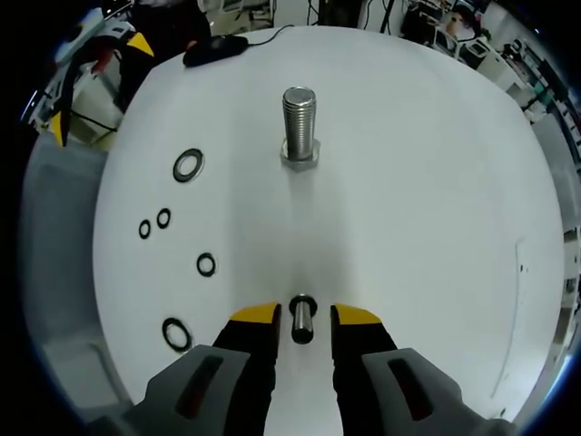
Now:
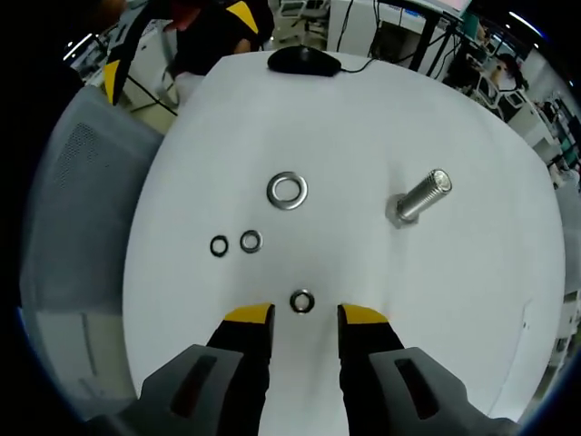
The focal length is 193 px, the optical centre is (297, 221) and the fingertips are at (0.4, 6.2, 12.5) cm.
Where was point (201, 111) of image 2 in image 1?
[132, 124]
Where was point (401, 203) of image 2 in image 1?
[290, 145]
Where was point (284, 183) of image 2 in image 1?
[186, 162]
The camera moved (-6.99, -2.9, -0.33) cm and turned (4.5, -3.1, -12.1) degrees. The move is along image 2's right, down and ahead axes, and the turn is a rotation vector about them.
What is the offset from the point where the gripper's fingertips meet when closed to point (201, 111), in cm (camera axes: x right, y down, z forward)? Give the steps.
In image 1: (132, 124)
Lens distortion: too large to triangulate
Depth by eye ≈ 20.3 cm
Right of the camera ≈ -12.8 cm
Down from the camera ≈ -14.7 cm
Offset = (right, down, depth) − fingertips = (-12.8, -14.7, 20.3) − (0.4, 6.2, 12.5) = (-13.2, -20.9, 7.8) cm
Is that point where the fingertips would close? no
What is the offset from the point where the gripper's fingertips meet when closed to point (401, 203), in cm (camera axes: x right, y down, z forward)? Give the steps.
In image 1: (290, 145)
Lens distortion: too large to triangulate
Depth by eye ≈ 13.8 cm
Right of the camera ≈ 8.4 cm
Down from the camera ≈ -1.4 cm
Offset = (right, down, depth) − fingertips = (8.4, -1.4, 13.8) − (0.4, 6.2, 12.5) = (8.0, -7.6, 1.3) cm
Is that point where the fingertips would close? no
